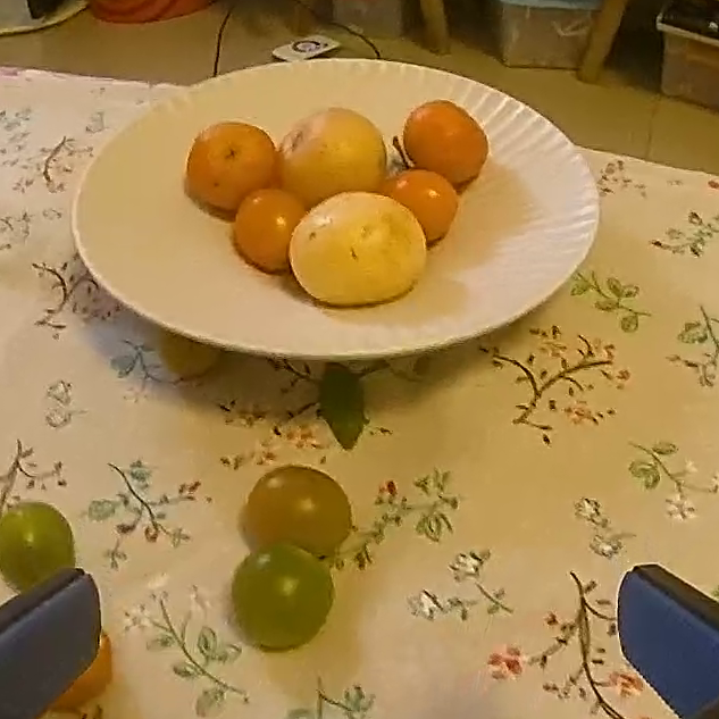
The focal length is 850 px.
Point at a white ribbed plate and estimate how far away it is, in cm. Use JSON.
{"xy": [526, 225], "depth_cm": 32.7}
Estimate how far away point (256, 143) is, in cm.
33.9
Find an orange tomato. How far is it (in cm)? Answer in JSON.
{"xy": [444, 139], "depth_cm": 34.0}
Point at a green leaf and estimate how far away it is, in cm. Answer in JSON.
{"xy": [343, 394], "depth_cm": 30.3}
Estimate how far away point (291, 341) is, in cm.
26.9
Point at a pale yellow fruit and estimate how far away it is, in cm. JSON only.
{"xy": [356, 245], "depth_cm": 29.4}
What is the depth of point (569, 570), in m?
0.244
